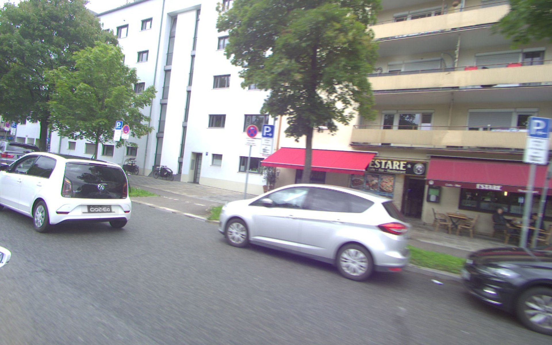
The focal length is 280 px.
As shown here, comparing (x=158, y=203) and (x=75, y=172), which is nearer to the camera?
(x=75, y=172)

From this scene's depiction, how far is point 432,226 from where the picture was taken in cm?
1377

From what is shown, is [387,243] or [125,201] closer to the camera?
[387,243]

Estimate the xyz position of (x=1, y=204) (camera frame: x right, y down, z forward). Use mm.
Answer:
(-5976, 513, 6155)

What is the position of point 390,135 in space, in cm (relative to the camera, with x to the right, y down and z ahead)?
(583, -222, 1461)

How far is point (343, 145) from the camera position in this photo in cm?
1631

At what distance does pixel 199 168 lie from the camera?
22843mm

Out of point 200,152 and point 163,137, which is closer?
point 200,152

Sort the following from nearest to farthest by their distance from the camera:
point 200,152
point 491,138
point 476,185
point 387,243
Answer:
point 387,243
point 476,185
point 491,138
point 200,152

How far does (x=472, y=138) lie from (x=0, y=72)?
2769cm

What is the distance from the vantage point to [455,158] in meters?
13.4

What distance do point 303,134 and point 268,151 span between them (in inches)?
57.3

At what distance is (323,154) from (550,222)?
1013 cm

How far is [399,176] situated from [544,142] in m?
9.10

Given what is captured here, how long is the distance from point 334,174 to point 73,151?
29873mm

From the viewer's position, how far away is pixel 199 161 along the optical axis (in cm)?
2283

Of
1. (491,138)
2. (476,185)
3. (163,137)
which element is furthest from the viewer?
(163,137)

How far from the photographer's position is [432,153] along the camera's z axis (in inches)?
550

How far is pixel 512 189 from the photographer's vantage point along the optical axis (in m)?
10.6

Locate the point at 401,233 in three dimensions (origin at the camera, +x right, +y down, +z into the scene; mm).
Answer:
(2149, 876, 4899)

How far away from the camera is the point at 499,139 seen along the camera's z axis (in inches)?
486

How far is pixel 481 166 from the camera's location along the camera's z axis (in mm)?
12294

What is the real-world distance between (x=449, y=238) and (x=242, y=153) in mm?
13457
